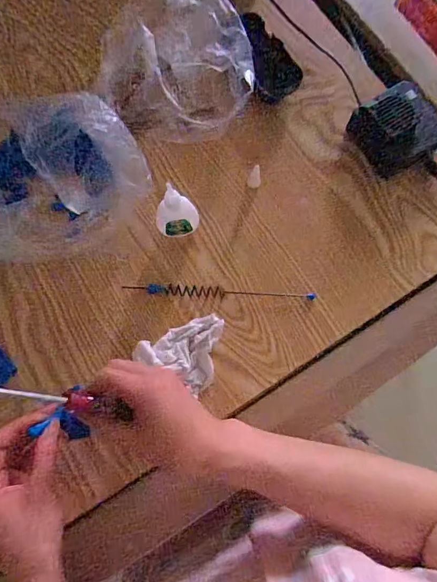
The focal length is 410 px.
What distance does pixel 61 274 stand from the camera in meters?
0.430

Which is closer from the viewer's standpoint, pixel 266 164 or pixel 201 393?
pixel 201 393

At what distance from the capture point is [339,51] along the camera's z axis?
497mm

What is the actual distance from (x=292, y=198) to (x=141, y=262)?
17.8cm

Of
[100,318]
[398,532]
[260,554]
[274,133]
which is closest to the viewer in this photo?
[398,532]

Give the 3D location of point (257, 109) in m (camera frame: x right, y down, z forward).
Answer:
(0.043, -0.205, 0.465)

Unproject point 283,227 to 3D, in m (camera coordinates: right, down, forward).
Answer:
(0.070, -0.069, 0.443)

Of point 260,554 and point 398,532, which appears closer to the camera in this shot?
point 398,532

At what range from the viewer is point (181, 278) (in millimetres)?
425

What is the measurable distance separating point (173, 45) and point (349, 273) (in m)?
0.310

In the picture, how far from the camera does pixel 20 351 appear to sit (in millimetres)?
413

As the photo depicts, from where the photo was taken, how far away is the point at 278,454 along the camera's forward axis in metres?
0.348

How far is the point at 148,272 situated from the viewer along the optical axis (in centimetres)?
42.9

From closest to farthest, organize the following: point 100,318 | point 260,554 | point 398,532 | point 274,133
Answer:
point 398,532, point 260,554, point 100,318, point 274,133

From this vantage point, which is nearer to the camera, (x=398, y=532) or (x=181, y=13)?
(x=398, y=532)

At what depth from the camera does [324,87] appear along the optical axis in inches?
18.50

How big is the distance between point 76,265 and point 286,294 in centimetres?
22.1

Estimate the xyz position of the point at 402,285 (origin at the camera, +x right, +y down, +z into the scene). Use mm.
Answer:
(189, -6, 424)

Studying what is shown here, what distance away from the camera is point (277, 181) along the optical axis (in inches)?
17.90

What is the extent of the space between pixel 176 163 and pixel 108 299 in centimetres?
16.9

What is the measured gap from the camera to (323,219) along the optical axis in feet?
1.456

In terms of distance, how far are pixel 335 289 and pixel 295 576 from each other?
0.253 m

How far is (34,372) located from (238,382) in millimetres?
202
